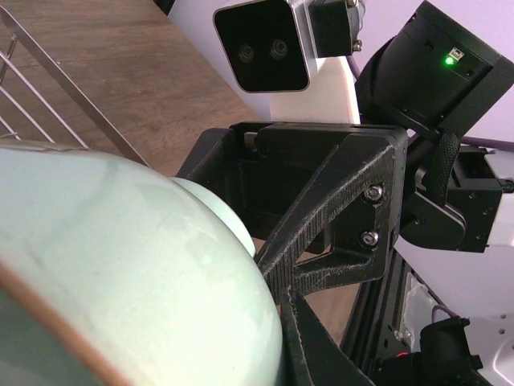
The camera sees the dish rack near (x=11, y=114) at a depth of 32.9 cm.
For the TCP to aim directly at the dish rack, the required in-plane correction is 26.4 cm left and 1.1 cm up.
